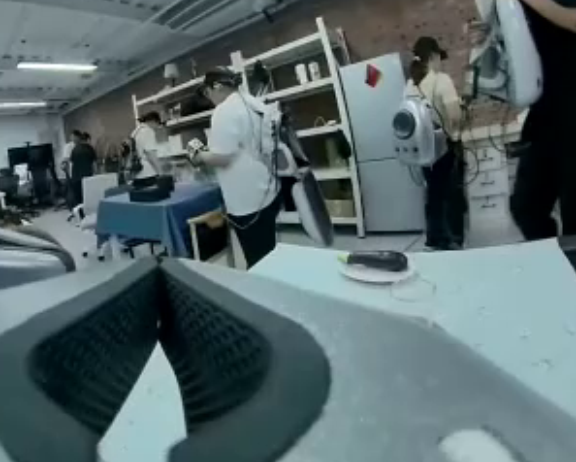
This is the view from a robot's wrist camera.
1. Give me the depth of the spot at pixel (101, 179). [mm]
Around 2834 mm.
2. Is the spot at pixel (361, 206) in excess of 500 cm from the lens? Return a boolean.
false
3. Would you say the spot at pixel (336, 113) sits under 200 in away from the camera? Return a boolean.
true
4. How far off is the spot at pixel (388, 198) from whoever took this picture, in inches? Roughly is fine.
Close to 107 in.
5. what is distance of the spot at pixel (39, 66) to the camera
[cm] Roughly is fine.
It's about 240 cm away.
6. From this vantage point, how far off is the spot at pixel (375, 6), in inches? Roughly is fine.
It's roughly 101 in from the lens.
